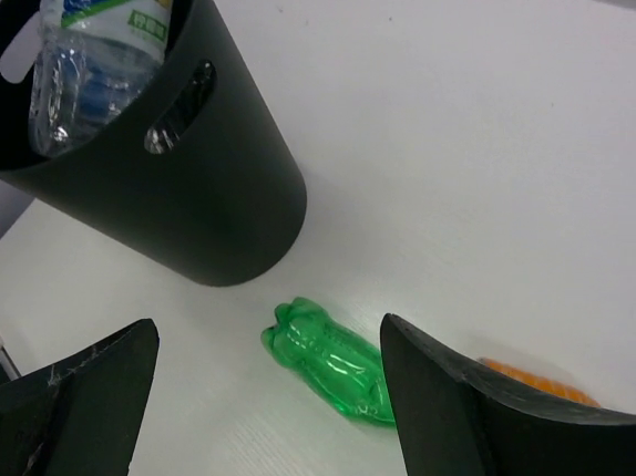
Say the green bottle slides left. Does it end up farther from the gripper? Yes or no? No.
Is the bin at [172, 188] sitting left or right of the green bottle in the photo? Left.
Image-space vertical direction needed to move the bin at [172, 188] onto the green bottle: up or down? Down.
